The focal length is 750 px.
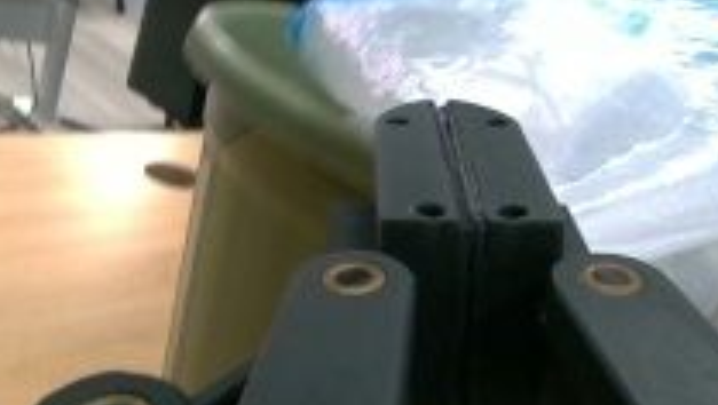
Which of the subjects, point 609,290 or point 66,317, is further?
point 66,317

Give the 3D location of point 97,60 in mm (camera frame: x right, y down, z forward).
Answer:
(-996, -548, 2894)

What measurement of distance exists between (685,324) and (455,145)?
5.1 centimetres

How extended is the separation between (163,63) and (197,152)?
61.79 inches

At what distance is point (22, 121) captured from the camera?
7.016 feet

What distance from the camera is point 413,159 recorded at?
0.10m

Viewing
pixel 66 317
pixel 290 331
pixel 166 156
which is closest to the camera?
pixel 290 331

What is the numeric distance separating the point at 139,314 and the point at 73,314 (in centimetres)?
3.5

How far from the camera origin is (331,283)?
76 millimetres

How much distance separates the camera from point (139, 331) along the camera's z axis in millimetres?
414

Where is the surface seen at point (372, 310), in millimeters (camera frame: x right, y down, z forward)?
(1, 10, 72)

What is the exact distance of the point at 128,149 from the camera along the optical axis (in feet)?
2.10

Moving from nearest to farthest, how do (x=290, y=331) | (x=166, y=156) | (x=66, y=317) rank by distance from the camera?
(x=290, y=331)
(x=66, y=317)
(x=166, y=156)

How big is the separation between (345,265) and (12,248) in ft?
1.37

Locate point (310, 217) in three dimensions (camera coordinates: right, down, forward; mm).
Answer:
(-12, 4, 184)

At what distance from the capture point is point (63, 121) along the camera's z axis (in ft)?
7.32

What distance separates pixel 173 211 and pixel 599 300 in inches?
20.19

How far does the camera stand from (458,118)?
0.411 feet

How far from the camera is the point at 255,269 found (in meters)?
0.20

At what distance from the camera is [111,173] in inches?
22.92

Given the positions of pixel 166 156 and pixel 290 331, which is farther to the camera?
pixel 166 156

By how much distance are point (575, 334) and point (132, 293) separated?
40.5cm
